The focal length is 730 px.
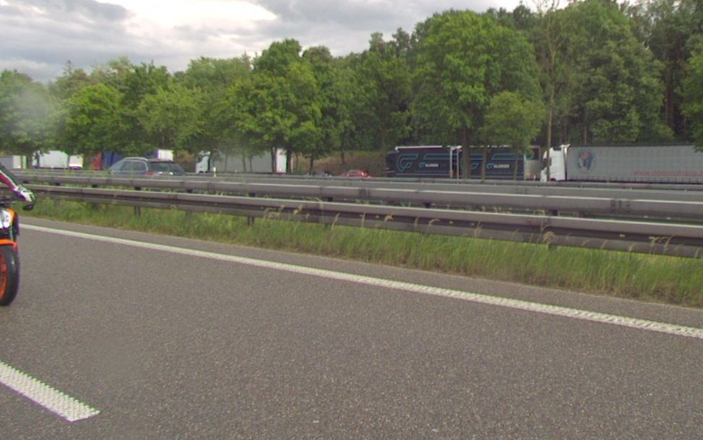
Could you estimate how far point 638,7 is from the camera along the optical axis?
74957 millimetres

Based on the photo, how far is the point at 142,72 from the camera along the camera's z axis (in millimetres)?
78022

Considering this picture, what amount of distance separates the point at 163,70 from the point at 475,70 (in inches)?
1776

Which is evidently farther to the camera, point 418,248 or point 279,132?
point 279,132

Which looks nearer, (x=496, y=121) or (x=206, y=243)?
(x=206, y=243)

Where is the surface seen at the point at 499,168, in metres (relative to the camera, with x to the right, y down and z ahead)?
(13.61, -4.59, 65.73)

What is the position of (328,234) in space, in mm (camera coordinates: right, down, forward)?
(-321, 194, 10557)

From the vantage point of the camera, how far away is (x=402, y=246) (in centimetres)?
934

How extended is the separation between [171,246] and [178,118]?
203 ft

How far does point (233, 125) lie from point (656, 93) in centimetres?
3599

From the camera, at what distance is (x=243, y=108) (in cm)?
5998

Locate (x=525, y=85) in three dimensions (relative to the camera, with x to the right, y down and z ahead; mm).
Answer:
(11290, -8471, 45818)

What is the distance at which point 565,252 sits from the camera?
7840 mm

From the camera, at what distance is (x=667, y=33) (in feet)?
223

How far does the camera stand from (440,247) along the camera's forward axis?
8.92 meters

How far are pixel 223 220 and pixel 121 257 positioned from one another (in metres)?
2.43

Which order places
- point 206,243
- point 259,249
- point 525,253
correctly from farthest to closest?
point 206,243 > point 259,249 > point 525,253

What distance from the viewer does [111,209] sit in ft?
57.1

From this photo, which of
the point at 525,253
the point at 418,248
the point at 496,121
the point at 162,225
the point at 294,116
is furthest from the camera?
the point at 294,116

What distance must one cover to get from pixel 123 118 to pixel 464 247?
75607 millimetres

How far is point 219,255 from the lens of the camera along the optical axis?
12.1m

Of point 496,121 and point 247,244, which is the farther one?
point 496,121

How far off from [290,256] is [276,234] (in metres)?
0.68
